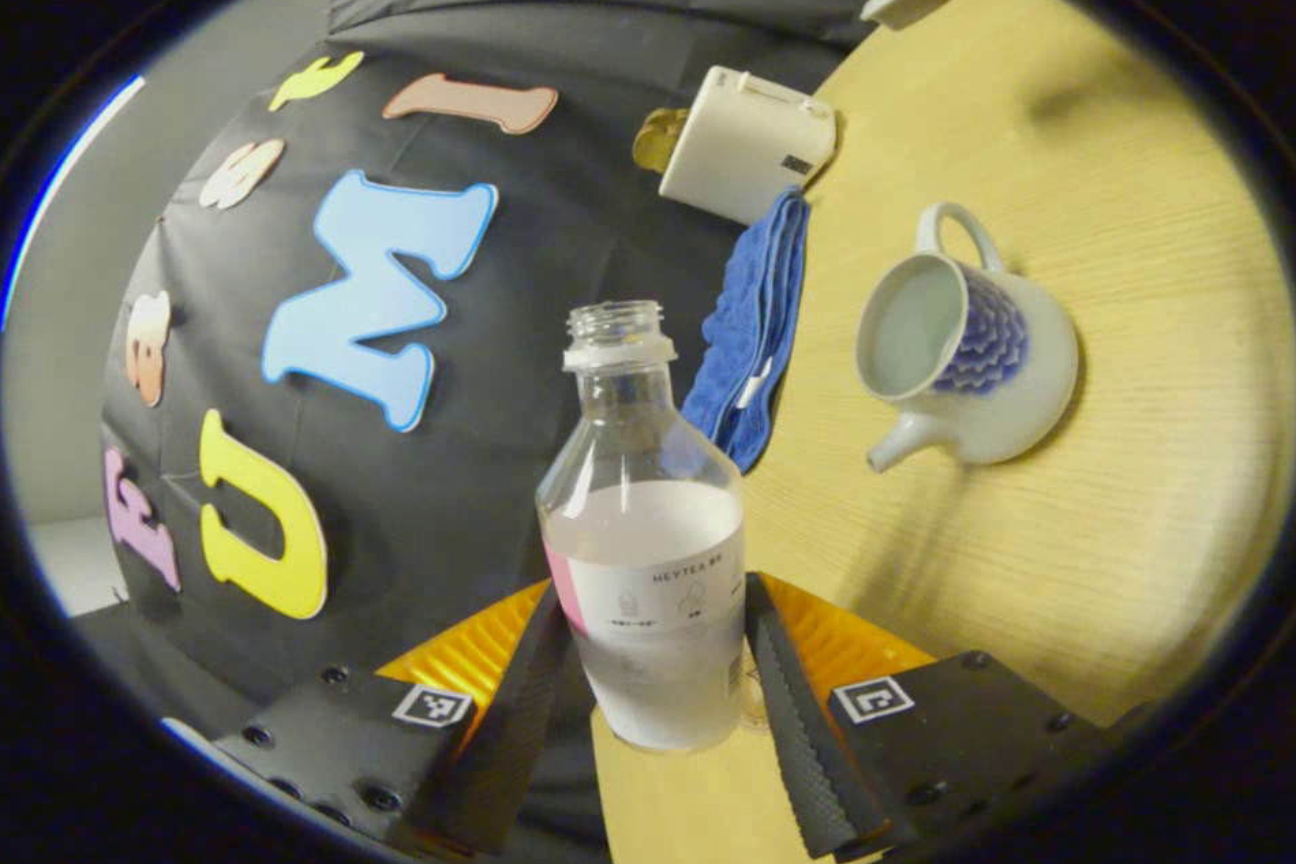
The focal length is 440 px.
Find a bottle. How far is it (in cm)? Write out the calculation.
Position in the image: (639, 489)
Opposite edges: (542, 528), (743, 524)
Apparent size = √((743 − 542)² + (528 − 524)²) = 201 px
Actual size ≈ 5.1 cm
Depth = focal length × actual size ÷ apparent size = 440 × 5.1 ÷ 201 = 11.2 cm
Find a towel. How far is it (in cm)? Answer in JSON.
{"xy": [748, 329], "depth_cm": 44.4}
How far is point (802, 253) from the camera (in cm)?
39.2
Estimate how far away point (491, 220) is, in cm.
50.1
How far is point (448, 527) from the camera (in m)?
0.474
